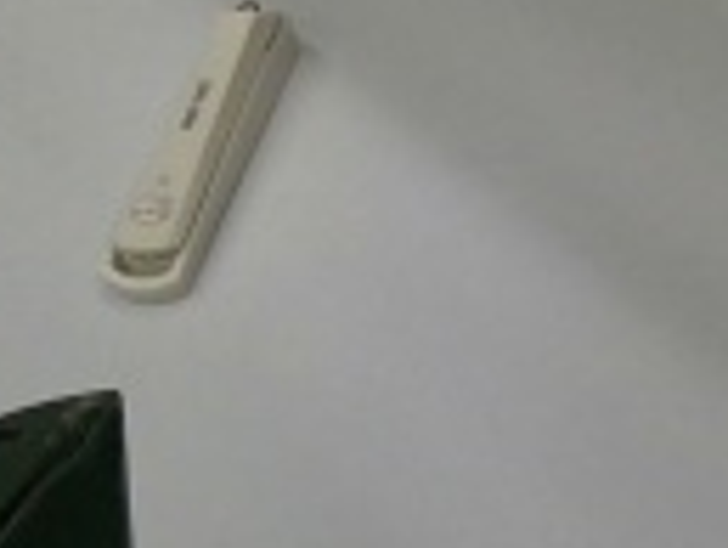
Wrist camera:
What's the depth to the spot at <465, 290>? around 20.9 cm
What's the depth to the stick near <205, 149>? around 23.0 cm
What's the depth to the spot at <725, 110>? around 23.0 cm
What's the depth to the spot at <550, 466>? around 18.3 cm
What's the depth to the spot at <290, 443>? around 19.4 cm
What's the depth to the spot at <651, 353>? around 19.5 cm
